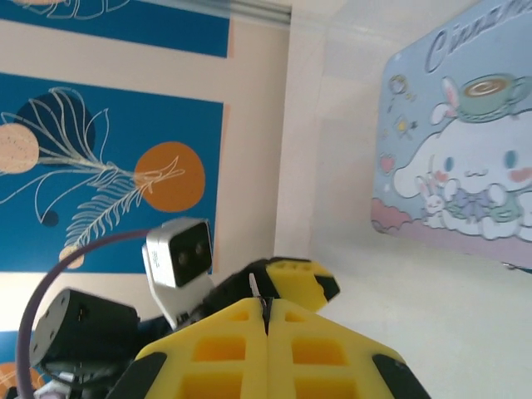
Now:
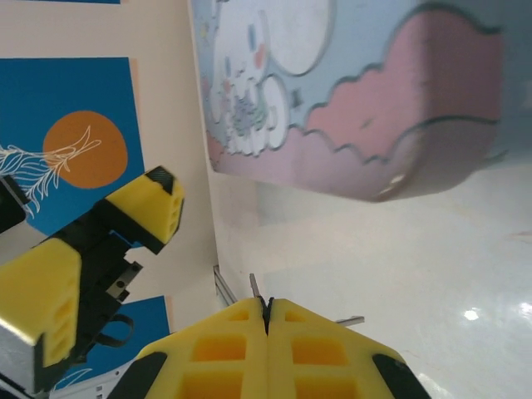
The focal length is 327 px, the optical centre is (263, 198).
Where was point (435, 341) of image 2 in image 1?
out of view
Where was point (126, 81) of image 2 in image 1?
[218, 122]
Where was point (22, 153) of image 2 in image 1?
[116, 170]
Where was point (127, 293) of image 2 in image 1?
hidden
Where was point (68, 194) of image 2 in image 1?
[146, 213]
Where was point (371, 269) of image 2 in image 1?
[512, 342]
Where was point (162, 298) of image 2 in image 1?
hidden
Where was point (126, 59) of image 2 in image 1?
[221, 104]
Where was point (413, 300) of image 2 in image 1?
out of view
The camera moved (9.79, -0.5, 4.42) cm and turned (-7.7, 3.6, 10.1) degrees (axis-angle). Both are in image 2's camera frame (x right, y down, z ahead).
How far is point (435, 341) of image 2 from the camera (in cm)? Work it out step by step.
Same point in image 1: out of view, so can't triangulate
Depth: about 14.5 cm
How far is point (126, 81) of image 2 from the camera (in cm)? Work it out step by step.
Same point in image 1: (218, 122)
Lens distortion: small
Without the rotation = (218, 122) rotated by (7.7, -3.6, -10.1) degrees = (177, 84)
Parallax in x = 177 - 126 = 51 px
Pixels from centre = 177 - 263 = -86 px
Depth = (focal length * move right - pixels from centre * move ahead) / parallax = (327 * 9.79 - (-86) * 4.42) / 51 = (3201.33 - (-380.12)) / 51 = 3581.45 / 51 = 70.2 cm
